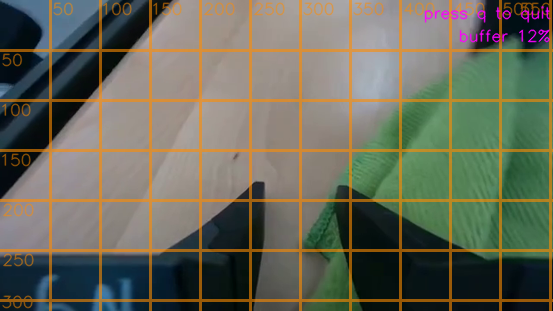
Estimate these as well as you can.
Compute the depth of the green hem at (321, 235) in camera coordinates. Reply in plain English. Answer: The distance from the camera to the green hem at (321, 235) is 10.0 cm.
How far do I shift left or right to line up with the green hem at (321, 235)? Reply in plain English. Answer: To line the gripper up with the green hem at (321, 235), it needs to move 0.6 cm right.
